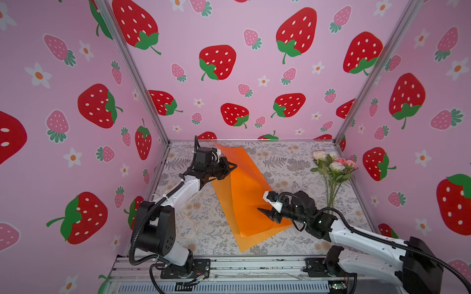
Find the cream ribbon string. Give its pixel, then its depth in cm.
(197, 226), 86.1 cm
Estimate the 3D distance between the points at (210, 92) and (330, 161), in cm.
81.8
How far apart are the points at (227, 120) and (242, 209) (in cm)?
57.0
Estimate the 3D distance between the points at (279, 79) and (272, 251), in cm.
85.6
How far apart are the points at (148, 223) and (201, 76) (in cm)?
75.3
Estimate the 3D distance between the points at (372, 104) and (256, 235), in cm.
90.2
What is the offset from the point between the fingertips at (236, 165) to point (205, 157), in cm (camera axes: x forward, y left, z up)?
-17.1, 11.6, 3.9
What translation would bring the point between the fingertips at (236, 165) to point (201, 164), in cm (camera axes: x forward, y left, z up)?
-17.1, 13.1, 1.2
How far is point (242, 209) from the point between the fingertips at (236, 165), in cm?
23.1
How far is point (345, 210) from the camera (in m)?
0.922
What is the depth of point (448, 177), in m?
0.594
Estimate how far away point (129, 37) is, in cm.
79.6
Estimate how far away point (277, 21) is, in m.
0.757
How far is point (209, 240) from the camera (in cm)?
83.2
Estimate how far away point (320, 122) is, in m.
1.168
